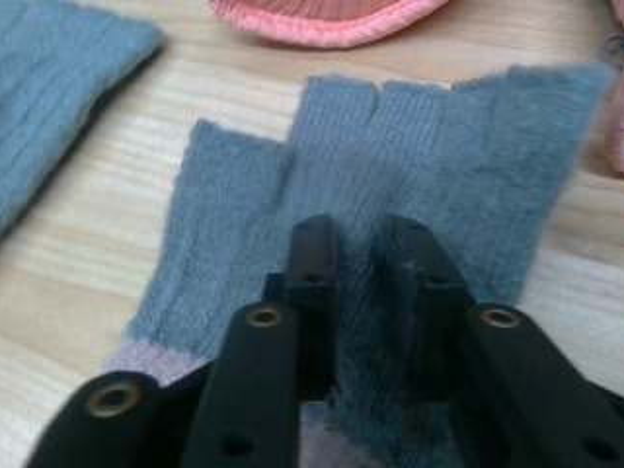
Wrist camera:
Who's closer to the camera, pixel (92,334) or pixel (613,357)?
Pixel (613,357).
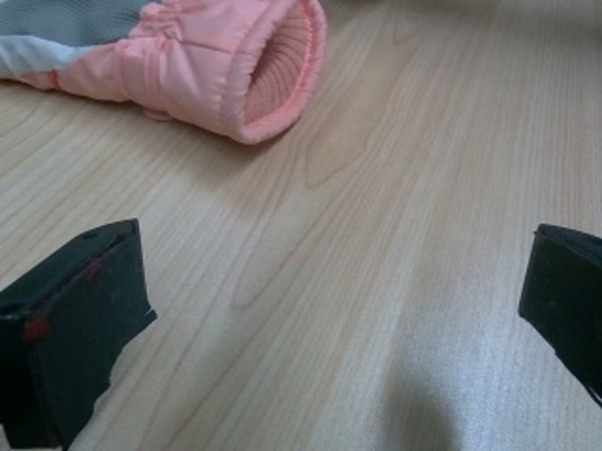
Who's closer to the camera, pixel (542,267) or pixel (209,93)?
Pixel (542,267).
